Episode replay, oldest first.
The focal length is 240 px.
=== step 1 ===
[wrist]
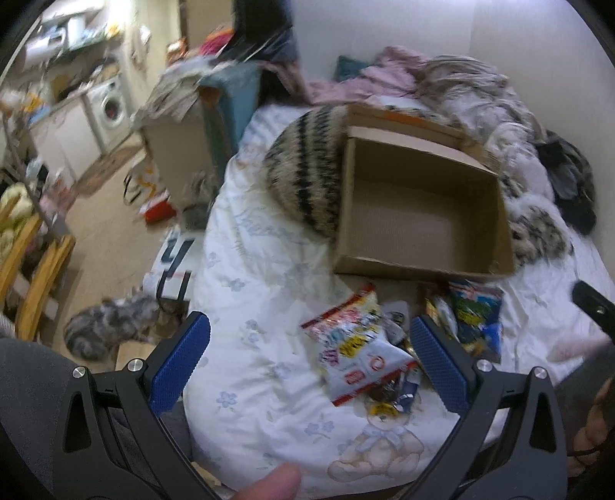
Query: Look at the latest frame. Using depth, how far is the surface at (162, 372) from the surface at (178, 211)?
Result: 102.8cm or so.
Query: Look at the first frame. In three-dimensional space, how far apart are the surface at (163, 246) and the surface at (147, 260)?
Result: It's about 27.5cm.
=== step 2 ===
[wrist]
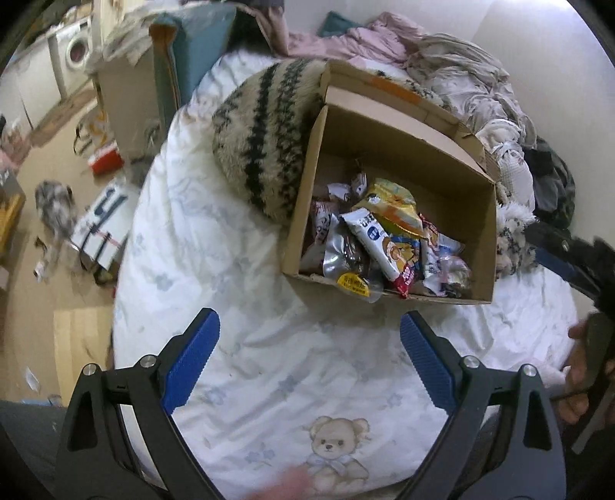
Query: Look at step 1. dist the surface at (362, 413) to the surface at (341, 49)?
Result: The distance is about 182.3cm.
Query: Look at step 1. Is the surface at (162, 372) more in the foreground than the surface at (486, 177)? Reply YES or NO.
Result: YES.
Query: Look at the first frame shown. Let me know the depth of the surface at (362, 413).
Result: About 21.6cm from the camera.
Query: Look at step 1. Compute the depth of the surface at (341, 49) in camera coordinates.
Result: That's 118.3cm.
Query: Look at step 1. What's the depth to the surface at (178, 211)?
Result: Around 92.2cm.
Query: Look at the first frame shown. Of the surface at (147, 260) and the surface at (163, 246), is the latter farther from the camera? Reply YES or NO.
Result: NO.
